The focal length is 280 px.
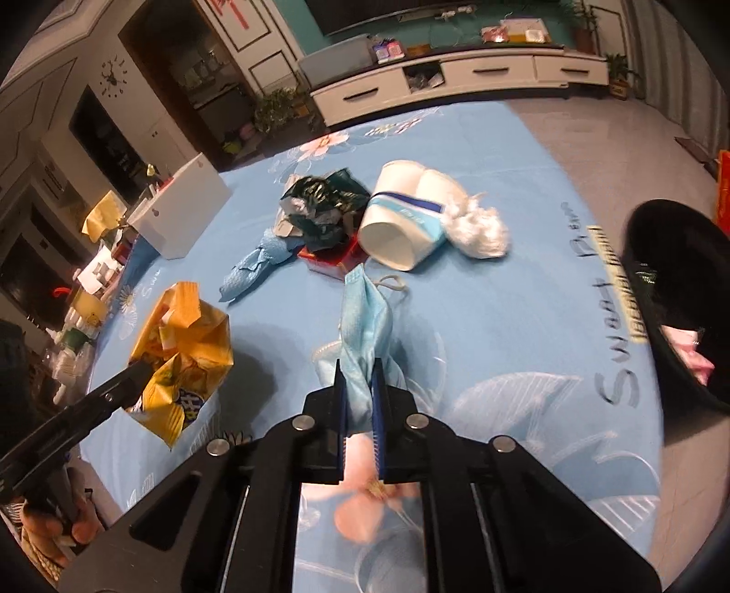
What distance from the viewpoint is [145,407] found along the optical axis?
0.109 metres

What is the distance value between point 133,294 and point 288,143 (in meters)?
1.505

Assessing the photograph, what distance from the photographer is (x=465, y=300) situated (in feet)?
0.621

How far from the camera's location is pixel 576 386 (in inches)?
4.87

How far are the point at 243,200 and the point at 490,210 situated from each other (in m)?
0.434

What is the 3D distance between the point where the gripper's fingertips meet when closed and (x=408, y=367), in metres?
0.057

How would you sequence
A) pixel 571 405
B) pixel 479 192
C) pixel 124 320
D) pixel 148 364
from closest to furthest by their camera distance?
pixel 571 405, pixel 148 364, pixel 479 192, pixel 124 320

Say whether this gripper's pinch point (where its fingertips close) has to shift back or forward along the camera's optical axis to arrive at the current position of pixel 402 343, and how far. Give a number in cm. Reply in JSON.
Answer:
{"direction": "forward", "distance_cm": 6.0}

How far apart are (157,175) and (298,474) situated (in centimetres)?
67.5

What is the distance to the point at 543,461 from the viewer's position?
0.359 feet

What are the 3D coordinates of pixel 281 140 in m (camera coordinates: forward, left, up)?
(1.579, 0.522, 1.015)

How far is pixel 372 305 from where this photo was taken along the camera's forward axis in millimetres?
136

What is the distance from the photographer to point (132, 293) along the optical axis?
18.22 inches

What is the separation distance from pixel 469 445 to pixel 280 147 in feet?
6.380

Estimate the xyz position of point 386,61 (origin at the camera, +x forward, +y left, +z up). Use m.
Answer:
(1.260, -0.151, 1.426)

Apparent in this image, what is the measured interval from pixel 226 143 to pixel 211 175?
2917 mm

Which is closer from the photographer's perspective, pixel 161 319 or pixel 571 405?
pixel 571 405

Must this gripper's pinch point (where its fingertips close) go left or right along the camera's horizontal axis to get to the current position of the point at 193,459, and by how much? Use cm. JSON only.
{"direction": "left", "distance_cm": 4.7}

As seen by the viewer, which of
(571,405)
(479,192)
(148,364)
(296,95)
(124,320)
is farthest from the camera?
(296,95)

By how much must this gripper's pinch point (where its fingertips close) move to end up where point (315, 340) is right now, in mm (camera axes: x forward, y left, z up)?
(90, 37, 2)

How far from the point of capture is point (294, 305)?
0.824ft

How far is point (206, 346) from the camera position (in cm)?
15.8

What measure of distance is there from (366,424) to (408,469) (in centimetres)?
3.9

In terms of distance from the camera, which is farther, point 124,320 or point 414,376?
point 124,320

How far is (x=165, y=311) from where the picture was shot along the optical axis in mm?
154

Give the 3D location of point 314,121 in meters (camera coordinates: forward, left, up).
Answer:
(1.535, 0.303, 1.121)

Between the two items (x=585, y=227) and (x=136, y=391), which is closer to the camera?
(x=136, y=391)
